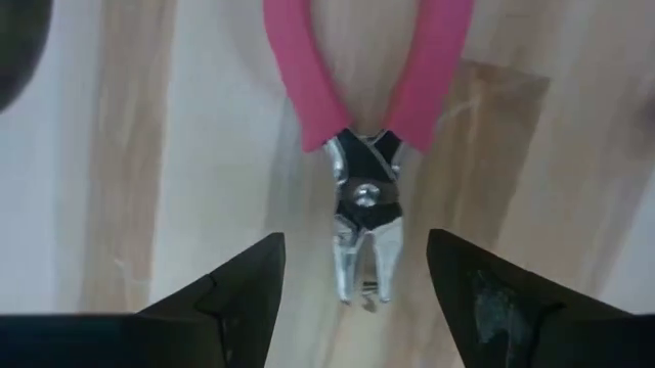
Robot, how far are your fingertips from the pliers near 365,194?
roughly 17 mm
